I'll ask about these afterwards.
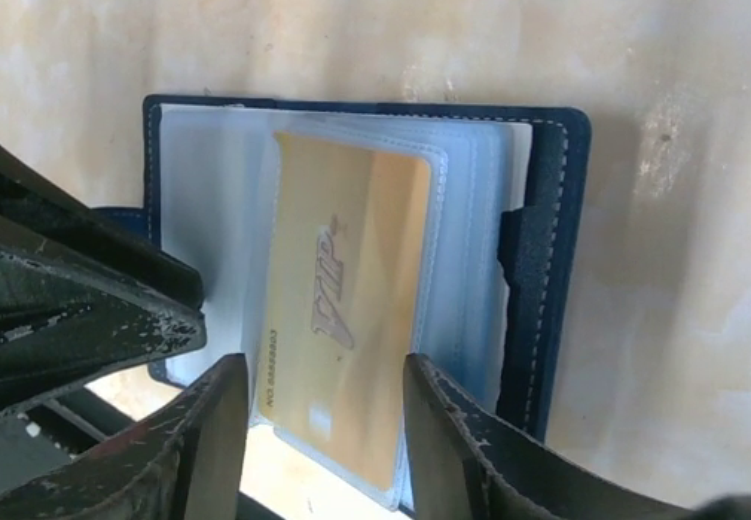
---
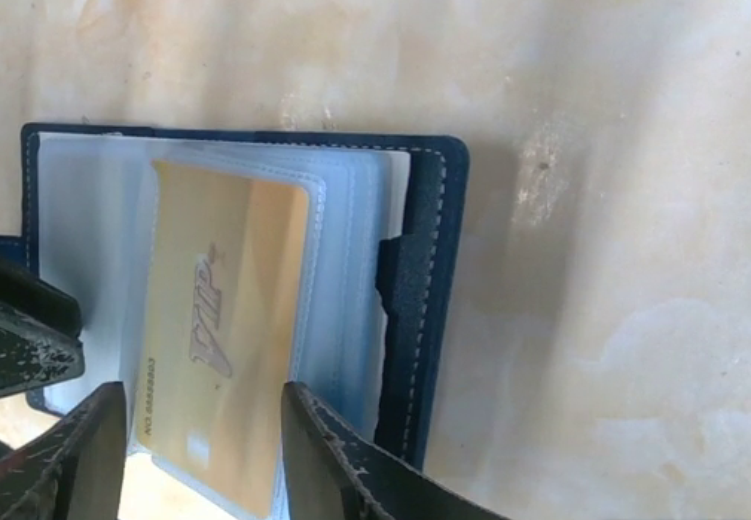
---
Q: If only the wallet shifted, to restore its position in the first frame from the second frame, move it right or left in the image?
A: Right.
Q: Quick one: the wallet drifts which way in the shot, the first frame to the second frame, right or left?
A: Left.
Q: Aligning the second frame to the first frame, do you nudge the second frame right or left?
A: Right.
